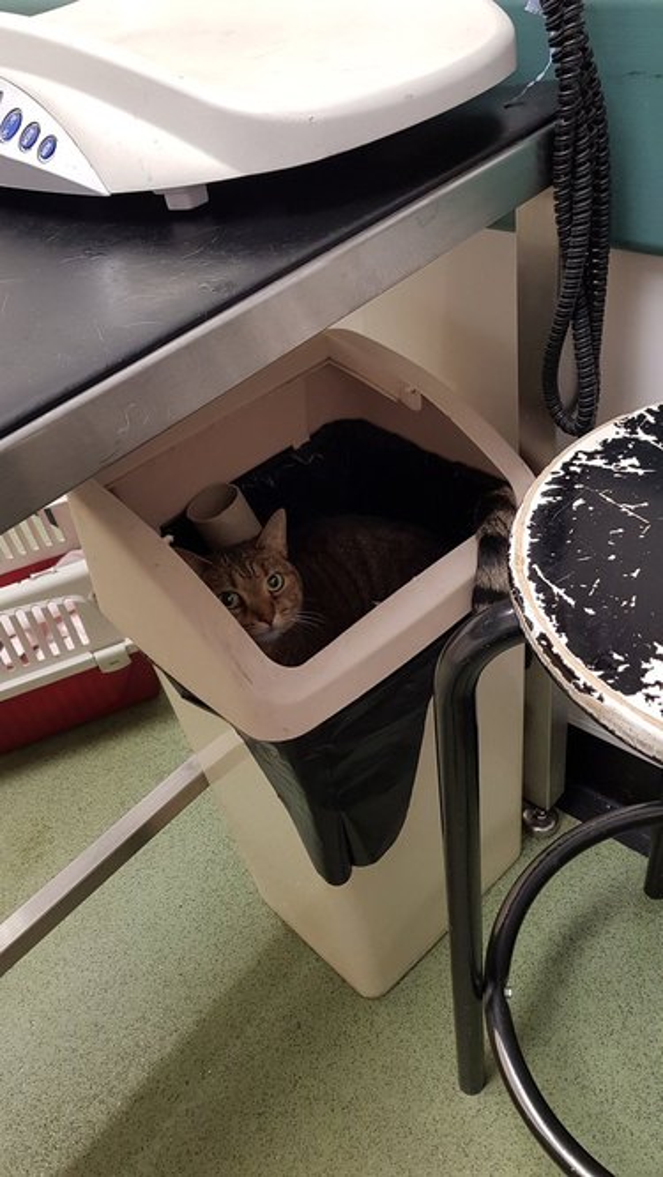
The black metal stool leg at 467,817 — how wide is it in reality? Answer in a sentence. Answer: Edge to edge, the black metal stool leg at 467,817 spans 2.8 centimetres.
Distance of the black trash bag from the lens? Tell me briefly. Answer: The depth of the black trash bag is 112.9 centimetres.
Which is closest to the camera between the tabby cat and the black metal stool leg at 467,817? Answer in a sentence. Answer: Looking at the tabby cat and the black metal stool leg at 467,817, what sits nearer the lens is the black metal stool leg.
